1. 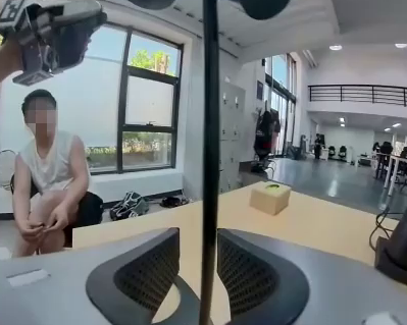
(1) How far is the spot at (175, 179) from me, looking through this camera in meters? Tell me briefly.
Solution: 2.41 m, roughly.
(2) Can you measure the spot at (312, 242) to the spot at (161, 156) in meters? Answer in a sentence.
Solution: They're about 2.43 m apart.
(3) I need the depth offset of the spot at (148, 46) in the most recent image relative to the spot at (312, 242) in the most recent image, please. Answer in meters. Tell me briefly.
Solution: 1.53 m, approximately.
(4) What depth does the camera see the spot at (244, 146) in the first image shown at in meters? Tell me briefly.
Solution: 3.42 m, roughly.
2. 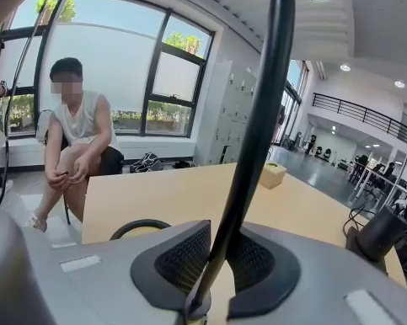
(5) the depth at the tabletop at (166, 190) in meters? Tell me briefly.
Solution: Depth: 0.39 m.
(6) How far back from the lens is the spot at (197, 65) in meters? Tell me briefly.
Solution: Roughly 1.98 m from the viewpoint.
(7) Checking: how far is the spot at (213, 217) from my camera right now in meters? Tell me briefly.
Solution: Looks like 0.32 m.
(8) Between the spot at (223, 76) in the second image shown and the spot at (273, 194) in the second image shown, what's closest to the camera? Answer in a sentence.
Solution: The spot at (273, 194) in the second image shown is closer to the camera.
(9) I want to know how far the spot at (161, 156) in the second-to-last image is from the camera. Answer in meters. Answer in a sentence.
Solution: That's 2.55 m.
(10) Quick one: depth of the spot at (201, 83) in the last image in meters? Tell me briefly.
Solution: Somewhere near 2.15 m.
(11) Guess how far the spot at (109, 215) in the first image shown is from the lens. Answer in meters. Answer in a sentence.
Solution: I'd estimate 1.72 m.
